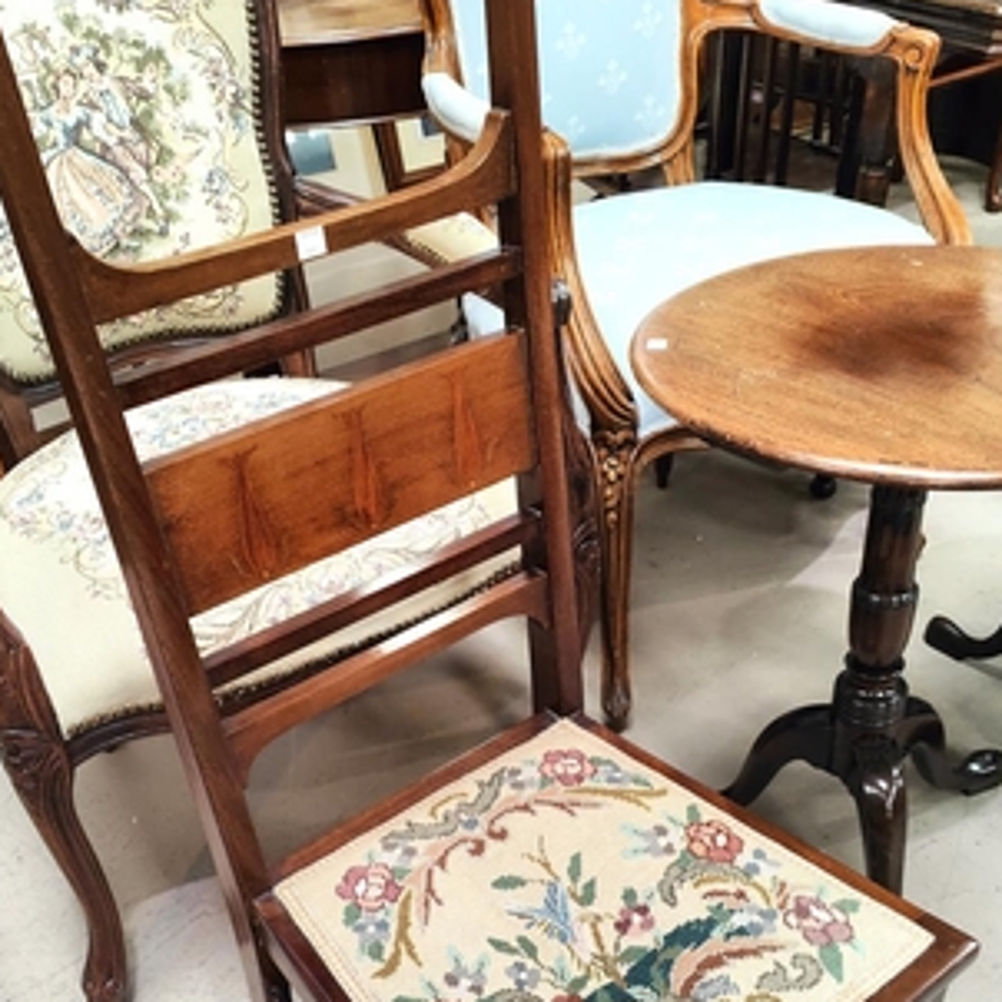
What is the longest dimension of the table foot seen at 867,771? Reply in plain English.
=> I make the table foot seen at 867,771 about 0.35 meters.
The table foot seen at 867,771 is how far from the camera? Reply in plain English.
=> I'd estimate 1.99 meters.
